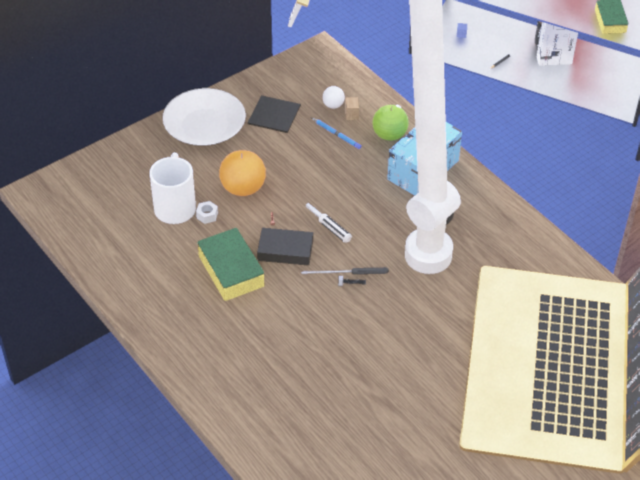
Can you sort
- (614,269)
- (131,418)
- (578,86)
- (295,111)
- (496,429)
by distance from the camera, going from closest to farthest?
(496,429), (295,111), (131,418), (614,269), (578,86)

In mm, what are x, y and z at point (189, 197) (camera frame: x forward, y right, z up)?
(2227, -218, 71)

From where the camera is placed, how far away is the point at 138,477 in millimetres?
2833

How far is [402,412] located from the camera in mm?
2001

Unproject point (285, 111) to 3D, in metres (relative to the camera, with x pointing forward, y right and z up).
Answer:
(2.432, -0.063, 0.234)

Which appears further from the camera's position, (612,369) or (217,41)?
(217,41)

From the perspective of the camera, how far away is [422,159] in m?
2.025

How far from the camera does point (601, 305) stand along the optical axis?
2124 mm

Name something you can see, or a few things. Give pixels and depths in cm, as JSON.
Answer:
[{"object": "ball", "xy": [333, 97], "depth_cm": 241.6}, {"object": "screwdriver", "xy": [331, 224], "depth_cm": 223.1}]

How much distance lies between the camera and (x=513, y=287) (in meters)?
2.149

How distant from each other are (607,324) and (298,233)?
520 millimetres

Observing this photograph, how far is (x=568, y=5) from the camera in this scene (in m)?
3.504

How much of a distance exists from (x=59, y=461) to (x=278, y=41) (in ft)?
4.790

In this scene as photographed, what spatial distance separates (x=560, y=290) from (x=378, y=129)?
1.477ft

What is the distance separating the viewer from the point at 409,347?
2.082 m

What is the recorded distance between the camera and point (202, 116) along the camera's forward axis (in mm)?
2423

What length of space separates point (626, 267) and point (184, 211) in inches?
51.64

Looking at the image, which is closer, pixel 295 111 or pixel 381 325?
pixel 381 325
